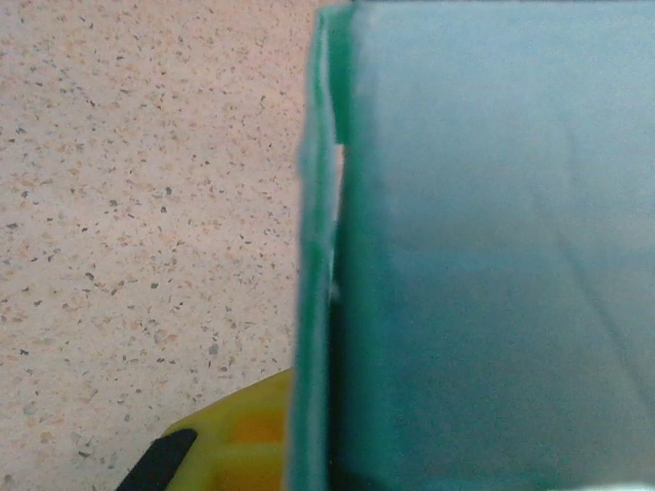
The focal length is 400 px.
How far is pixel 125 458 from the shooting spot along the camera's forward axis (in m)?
0.145

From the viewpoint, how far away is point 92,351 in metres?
0.155

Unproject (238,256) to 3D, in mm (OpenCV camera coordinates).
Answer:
(-45, 6, 205)

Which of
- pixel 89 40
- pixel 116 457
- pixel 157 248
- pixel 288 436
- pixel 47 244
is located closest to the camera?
pixel 288 436

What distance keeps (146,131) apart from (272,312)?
11.9 centimetres

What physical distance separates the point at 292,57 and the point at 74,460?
282 millimetres

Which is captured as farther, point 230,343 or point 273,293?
point 273,293

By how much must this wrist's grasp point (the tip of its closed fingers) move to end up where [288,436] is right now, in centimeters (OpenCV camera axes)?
(-0.8, 0.0, -2.1)

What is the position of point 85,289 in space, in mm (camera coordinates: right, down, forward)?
(-101, 19, 164)

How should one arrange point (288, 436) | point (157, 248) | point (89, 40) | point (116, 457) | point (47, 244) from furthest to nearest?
point (89, 40), point (157, 248), point (47, 244), point (116, 457), point (288, 436)

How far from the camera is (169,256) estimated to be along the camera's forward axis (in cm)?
18.7

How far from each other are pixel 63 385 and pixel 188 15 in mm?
244

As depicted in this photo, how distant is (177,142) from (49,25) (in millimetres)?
94

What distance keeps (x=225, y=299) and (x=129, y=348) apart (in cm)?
4.6

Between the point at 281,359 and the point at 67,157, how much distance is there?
0.140 m

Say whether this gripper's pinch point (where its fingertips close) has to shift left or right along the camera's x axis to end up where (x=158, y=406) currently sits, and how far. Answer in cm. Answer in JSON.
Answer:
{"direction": "left", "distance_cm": 6.9}

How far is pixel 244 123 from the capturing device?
0.817 feet

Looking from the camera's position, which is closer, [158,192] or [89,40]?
[158,192]

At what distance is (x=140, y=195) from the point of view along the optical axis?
0.195m

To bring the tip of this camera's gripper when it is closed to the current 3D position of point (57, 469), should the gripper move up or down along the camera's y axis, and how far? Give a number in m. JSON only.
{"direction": "down", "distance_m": 0.042}

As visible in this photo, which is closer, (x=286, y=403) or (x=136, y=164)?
(x=286, y=403)

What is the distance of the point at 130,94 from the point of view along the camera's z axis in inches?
8.61

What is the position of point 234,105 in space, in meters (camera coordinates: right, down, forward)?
(-0.059, -0.088, 0.252)

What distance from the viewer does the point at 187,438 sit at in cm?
6.1

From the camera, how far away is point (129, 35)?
0.781ft

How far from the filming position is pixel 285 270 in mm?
214

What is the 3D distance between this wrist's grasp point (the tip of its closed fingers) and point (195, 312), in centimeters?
10.7
